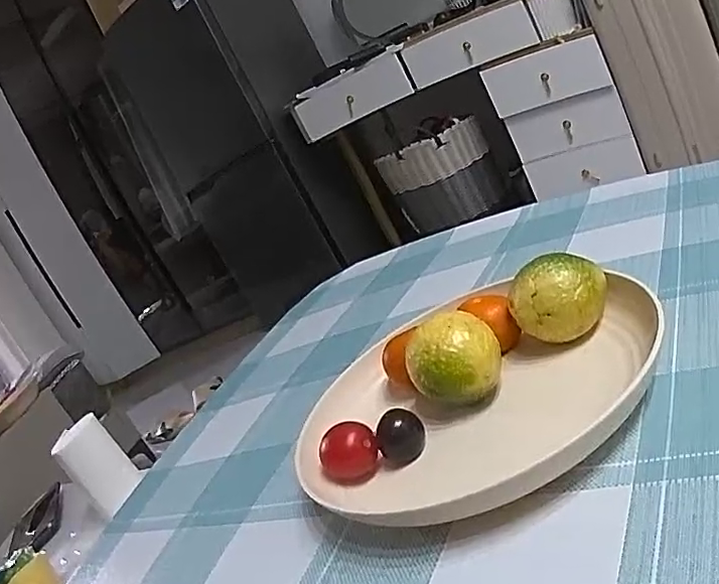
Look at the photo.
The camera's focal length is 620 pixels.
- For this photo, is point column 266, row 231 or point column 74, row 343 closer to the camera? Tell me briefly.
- Point column 266, row 231, by the look of it.
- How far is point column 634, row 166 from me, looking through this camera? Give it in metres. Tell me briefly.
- Its depth is about 1.65 metres.
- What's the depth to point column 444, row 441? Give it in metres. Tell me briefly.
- I'd estimate 0.30 metres.
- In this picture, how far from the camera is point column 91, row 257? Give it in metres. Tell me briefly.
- I'd say 2.98 metres.
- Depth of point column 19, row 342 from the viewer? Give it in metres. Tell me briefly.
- The camera is 3.25 metres from point column 19, row 342.
